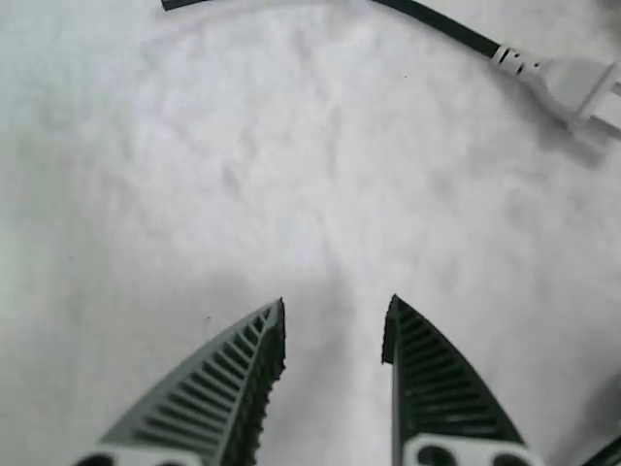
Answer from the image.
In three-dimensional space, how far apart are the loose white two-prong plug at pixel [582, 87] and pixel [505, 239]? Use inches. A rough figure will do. approx. 2 inches
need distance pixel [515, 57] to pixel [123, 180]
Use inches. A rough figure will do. approx. 5 inches
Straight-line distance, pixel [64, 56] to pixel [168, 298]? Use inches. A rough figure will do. approx. 3 inches
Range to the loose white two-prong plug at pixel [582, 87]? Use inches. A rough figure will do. approx. 5 inches
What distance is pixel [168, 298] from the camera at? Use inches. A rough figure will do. approx. 5 inches
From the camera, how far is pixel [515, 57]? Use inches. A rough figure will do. approx. 5 inches
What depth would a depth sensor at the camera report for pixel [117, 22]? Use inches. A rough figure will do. approx. 6 inches
